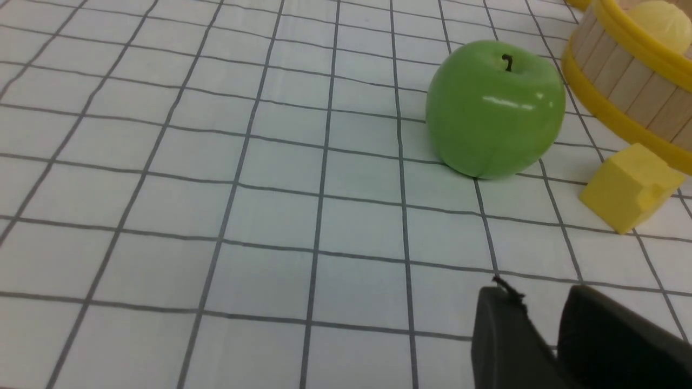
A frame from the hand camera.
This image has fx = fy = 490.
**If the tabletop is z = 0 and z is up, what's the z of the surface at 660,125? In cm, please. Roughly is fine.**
2

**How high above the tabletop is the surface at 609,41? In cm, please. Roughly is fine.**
5

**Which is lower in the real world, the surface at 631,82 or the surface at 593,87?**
surface at 593,87

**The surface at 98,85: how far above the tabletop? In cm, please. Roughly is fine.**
0

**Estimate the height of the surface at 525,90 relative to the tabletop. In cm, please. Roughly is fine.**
7

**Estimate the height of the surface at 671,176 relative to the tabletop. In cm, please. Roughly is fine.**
4

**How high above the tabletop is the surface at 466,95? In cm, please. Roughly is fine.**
6

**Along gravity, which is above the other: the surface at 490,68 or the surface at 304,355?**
surface at 490,68

